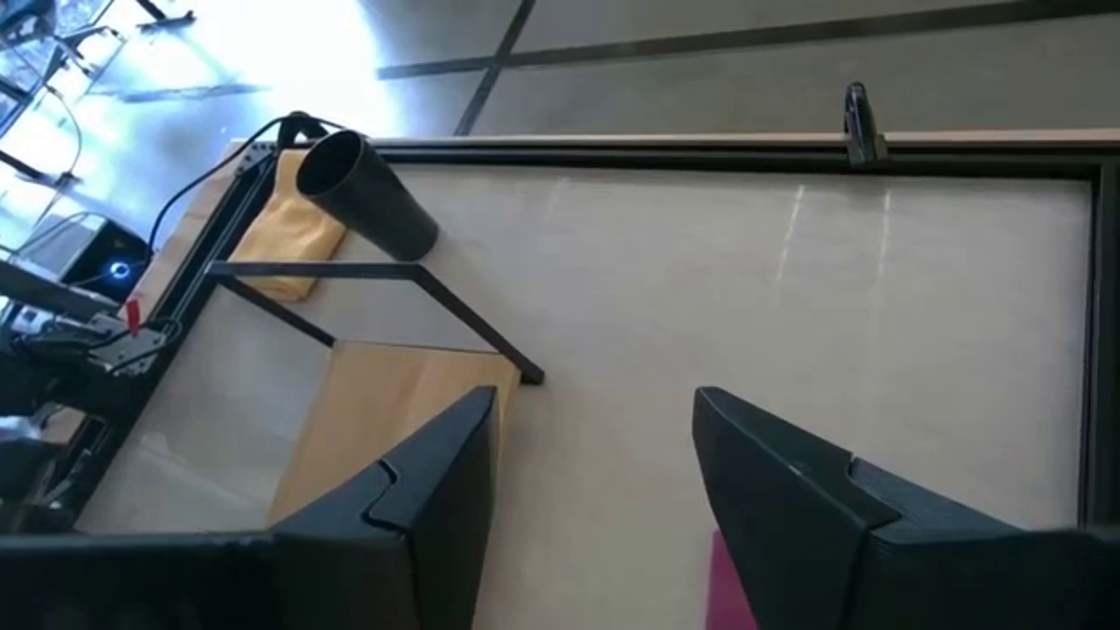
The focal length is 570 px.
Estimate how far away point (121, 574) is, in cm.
3.4
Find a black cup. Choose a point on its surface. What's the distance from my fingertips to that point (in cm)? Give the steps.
Where the fingertips would meet: pixel (612, 411), depth ≈ 10.9 cm
Black cup: pixel (347, 182), depth ≈ 49.0 cm
Ahead = object depth − fingertip depth = 49.0 − 10.9 = 38.1 cm
Right of the fingertips ≈ -19.1 cm
Down from the fingertips ≈ -13.2 cm
Straight-line distance = √(ahead² + right² + down²) = √(38.1² + (-19.1)² + (-13.2)²) = 44.6 cm
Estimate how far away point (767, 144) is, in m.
0.48
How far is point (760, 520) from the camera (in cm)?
8.2
